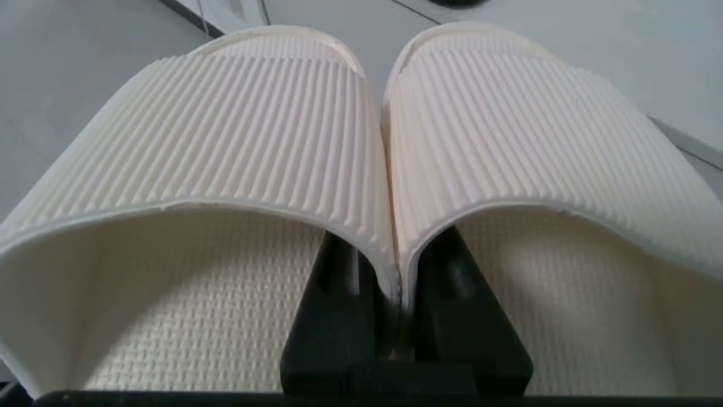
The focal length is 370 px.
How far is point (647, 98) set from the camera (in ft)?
0.970

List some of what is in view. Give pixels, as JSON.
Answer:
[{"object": "cream slippers", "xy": [260, 124]}]

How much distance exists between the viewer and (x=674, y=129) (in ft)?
0.921

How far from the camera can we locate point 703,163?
0.268m

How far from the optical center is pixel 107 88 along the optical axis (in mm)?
1286

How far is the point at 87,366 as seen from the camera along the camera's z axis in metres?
0.113
